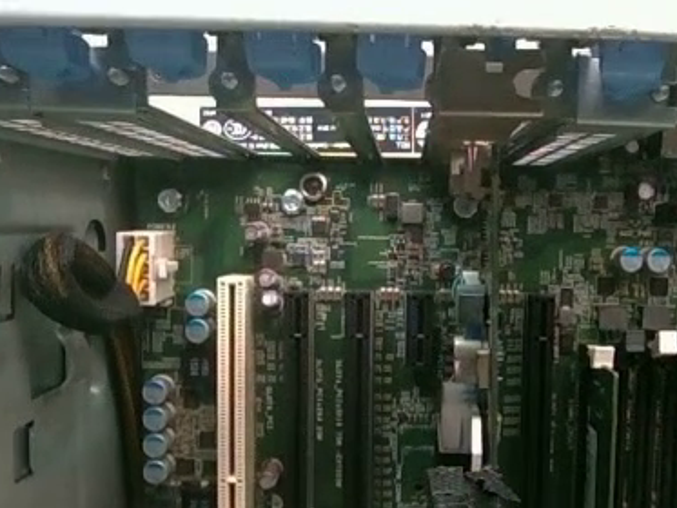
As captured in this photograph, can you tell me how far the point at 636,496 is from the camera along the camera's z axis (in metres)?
0.236

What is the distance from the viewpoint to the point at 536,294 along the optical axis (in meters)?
0.239

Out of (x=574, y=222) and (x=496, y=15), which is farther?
(x=574, y=222)

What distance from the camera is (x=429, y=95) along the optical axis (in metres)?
0.133

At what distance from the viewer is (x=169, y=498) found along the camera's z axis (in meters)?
0.251

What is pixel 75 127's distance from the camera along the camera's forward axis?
0.547 feet

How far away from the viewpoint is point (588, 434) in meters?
0.232

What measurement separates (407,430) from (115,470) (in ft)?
0.328

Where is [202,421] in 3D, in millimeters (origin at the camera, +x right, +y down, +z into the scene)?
(-46, 58, 253)

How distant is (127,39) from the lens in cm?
12.6

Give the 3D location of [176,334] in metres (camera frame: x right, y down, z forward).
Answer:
(-0.054, 0.028, 0.252)

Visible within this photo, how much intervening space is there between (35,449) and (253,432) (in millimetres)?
70

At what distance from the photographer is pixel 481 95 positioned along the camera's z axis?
0.432ft

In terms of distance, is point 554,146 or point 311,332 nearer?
point 554,146

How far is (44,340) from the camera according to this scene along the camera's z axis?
20.8 cm

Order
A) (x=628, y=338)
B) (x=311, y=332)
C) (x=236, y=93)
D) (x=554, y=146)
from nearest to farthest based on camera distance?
(x=236, y=93) → (x=554, y=146) → (x=628, y=338) → (x=311, y=332)

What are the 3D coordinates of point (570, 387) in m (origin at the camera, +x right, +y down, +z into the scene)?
(0.081, 0.047, 0.240)

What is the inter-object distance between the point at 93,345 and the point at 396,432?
0.103 metres

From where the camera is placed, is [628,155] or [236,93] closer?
[236,93]

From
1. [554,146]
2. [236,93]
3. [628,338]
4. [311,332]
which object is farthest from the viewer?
[311,332]

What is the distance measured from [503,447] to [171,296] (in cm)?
12.4

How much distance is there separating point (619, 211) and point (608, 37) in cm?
15.8

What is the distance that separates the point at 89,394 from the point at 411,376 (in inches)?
4.07
